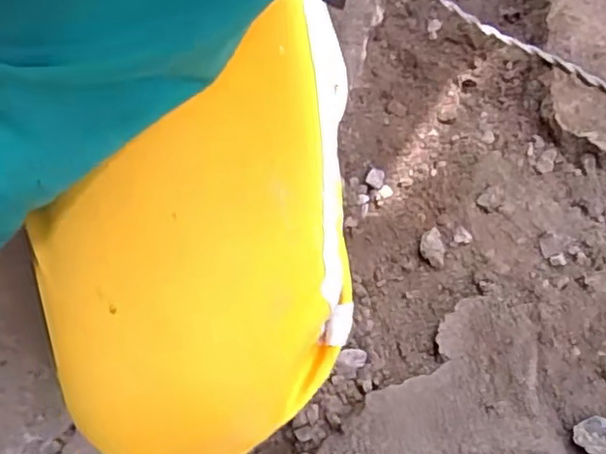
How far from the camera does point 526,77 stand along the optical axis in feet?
2.206

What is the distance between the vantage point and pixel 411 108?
0.695 meters

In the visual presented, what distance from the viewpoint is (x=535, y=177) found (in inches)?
24.81

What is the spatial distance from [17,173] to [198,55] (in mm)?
93

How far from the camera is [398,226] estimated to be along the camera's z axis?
2.116 feet

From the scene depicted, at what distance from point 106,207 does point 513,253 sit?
420mm

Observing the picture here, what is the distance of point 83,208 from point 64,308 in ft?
0.165

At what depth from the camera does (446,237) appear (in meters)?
0.632

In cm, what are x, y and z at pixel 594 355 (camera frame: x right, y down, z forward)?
(25.4, 11.1, 50.4)

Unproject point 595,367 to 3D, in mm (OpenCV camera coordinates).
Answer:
(253, 121, 500)

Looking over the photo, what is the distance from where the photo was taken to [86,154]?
0.290 m

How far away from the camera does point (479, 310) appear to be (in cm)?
53.3

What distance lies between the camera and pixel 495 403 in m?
0.493

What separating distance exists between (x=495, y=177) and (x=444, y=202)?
5.9 centimetres

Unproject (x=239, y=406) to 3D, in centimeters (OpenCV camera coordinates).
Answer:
(-3.1, 9.1, 31.1)

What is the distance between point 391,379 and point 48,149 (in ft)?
1.162

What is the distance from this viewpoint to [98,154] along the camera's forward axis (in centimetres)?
29.2
